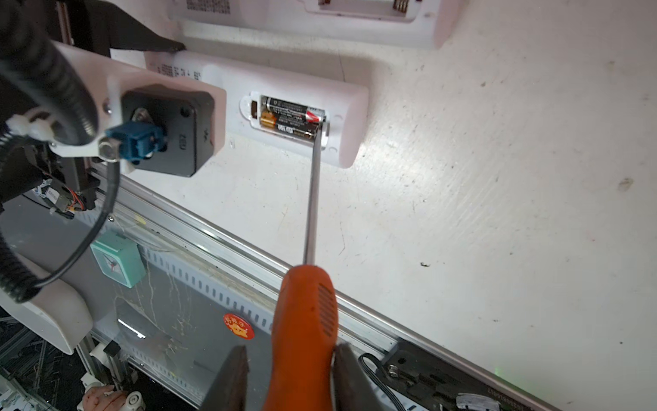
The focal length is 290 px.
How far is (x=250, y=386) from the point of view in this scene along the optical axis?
1.576 feet

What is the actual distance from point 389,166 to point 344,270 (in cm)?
11.2

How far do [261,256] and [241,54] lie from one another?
0.189 m

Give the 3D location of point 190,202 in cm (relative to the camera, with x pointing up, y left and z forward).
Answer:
(0.3, 15.3, 30.1)

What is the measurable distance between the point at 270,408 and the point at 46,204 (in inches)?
22.07

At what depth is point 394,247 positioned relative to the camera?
250 millimetres

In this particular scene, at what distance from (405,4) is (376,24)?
0.016 metres

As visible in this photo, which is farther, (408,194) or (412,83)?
(408,194)

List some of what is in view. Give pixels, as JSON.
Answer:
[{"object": "orange screwdriver", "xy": [305, 314]}]

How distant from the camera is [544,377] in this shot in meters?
0.274

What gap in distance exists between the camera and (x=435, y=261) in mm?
245

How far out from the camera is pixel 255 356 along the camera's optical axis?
0.421 metres

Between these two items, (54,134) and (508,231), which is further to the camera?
(508,231)

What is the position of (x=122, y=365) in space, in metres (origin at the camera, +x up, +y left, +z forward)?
(-0.367, 0.506, 0.659)

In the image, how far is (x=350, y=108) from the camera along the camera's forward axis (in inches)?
6.90

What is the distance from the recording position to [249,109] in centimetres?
19.3

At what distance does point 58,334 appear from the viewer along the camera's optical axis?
521mm

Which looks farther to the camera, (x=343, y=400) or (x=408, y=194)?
(x=408, y=194)
